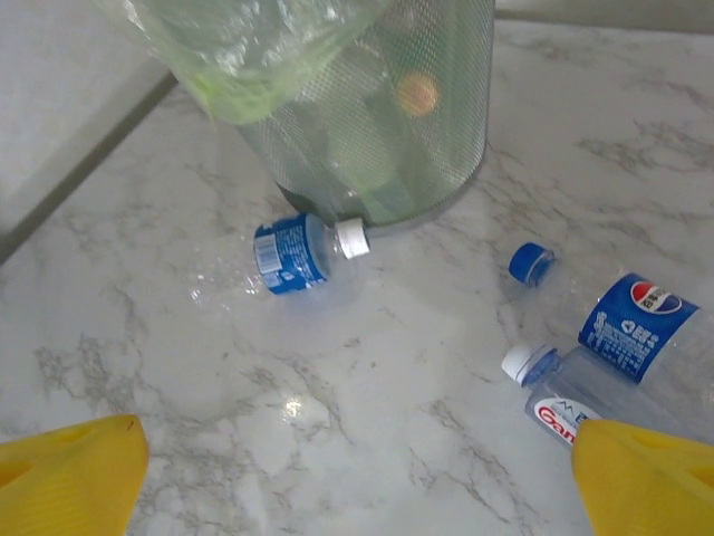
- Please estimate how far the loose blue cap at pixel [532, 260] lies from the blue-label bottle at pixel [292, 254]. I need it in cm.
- 18.1 cm
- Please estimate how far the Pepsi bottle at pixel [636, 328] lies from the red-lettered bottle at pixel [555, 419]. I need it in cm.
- 7.1 cm
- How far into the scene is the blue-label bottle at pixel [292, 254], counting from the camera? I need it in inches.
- 13.7 in
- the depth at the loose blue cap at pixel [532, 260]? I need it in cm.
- 31.7 cm
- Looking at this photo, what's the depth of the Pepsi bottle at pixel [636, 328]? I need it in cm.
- 25.2 cm
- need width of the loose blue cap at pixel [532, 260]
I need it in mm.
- 25 mm
